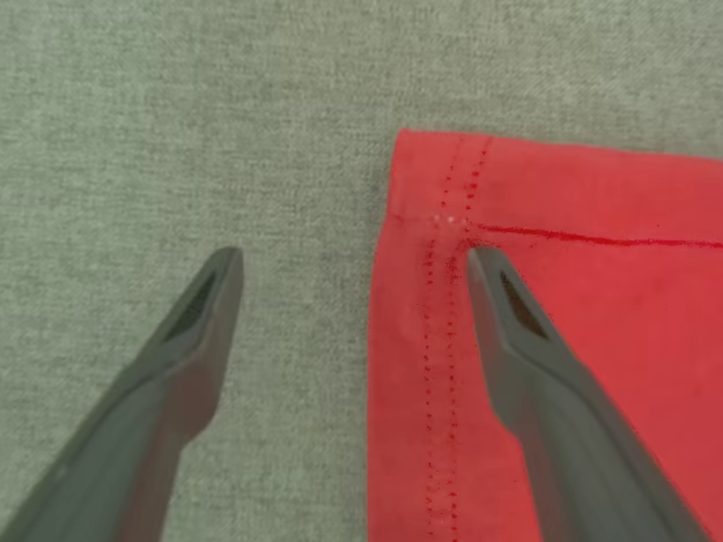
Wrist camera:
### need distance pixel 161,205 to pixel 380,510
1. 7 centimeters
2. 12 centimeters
1

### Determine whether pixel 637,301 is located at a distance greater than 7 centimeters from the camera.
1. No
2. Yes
2

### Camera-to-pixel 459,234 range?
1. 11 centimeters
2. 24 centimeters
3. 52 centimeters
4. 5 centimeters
1

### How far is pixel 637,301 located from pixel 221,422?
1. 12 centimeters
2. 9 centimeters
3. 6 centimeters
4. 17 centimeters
2

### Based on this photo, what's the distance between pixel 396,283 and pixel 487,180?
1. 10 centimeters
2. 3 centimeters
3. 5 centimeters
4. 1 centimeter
2

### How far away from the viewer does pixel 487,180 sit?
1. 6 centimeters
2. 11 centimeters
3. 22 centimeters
2

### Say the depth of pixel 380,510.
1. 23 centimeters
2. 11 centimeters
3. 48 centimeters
2

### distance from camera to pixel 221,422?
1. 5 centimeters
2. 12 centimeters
2

